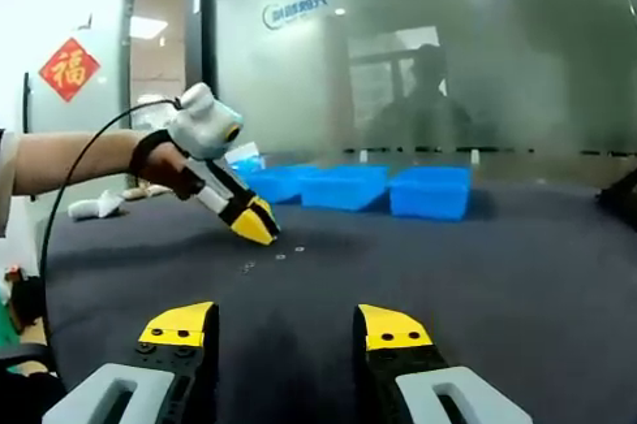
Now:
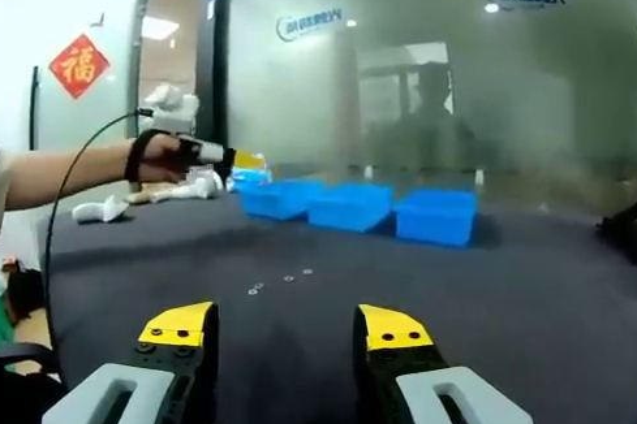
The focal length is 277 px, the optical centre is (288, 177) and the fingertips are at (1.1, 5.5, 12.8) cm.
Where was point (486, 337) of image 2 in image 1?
[486, 312]
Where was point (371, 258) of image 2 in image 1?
[366, 238]
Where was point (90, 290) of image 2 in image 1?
[88, 289]
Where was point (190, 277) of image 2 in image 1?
[188, 271]
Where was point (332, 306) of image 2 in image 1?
[329, 291]
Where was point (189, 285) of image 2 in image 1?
[187, 279]
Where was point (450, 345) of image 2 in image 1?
[448, 329]
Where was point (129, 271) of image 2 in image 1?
[126, 267]
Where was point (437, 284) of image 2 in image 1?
[433, 258]
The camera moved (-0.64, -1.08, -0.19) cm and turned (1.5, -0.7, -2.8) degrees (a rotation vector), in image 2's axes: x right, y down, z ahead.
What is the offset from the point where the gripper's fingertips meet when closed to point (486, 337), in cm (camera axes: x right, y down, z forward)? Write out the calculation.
Match in image 1: (486, 312)
Lens distortion: too large to triangulate
Estimated depth ≈ 14.1 cm
Right of the camera ≈ 14.9 cm
Down from the camera ≈ 12.1 cm
Offset = (right, down, depth) - fingertips = (14.9, 12.1, 14.1) - (1.1, 5.5, 12.8) = (13.8, 6.6, 1.3) cm
Between the fingers? no
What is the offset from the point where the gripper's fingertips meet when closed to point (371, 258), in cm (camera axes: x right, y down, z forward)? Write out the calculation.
Match in image 1: (366, 238)
Lens distortion: small
Corrected for the turn = (366, 238) rotated by (-1.5, 0.7, 2.8) degrees = (367, 250)
Shift in y = 250 - 258 = -8 px, too small to triangulate
Estimated depth ≈ 32.5 cm
Right of the camera ≈ 10.4 cm
Down from the camera ≈ 10.1 cm
Offset = (right, down, depth) - fingertips = (10.4, 10.1, 32.5) - (1.1, 5.5, 12.8) = (9.3, 4.6, 19.7) cm
Between the fingers? no
